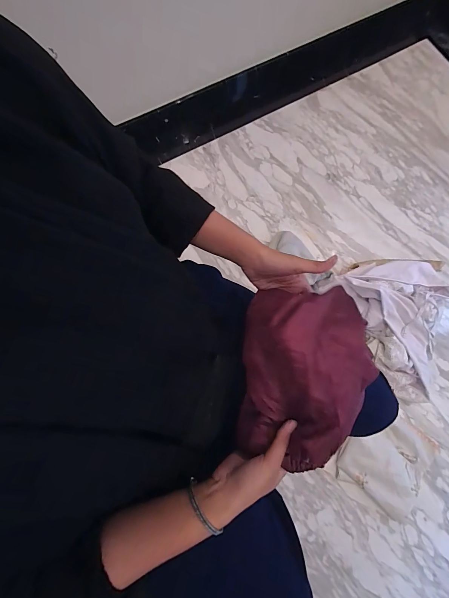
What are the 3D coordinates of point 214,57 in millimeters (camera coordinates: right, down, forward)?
(-29, -704, 835)

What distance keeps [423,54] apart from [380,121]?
458mm

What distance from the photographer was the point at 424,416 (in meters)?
1.03

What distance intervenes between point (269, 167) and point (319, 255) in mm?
440

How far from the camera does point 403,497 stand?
0.93 meters

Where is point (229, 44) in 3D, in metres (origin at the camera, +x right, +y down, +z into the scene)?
(0.015, -0.698, 0.787)

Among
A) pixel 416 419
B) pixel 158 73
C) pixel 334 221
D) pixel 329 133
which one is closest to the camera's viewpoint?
pixel 158 73

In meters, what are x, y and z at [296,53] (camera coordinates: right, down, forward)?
(0.339, -1.164, 1.362)

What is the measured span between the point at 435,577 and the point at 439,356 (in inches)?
27.74

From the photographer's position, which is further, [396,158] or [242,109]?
[242,109]

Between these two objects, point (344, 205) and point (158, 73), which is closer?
point (158, 73)

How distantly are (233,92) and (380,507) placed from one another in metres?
1.79

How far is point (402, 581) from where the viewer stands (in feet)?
2.97

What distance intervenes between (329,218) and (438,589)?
4.310 feet

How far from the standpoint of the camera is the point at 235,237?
0.44 meters

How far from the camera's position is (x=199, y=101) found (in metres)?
1.41

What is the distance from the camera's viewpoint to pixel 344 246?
3.904 ft

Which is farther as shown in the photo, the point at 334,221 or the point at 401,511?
the point at 334,221

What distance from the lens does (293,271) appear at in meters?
0.43

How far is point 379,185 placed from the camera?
4.114 feet

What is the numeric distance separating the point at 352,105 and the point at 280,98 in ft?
1.11

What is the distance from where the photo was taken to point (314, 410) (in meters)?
0.36

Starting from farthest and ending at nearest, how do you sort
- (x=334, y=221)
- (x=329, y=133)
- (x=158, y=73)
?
(x=329, y=133) → (x=334, y=221) → (x=158, y=73)
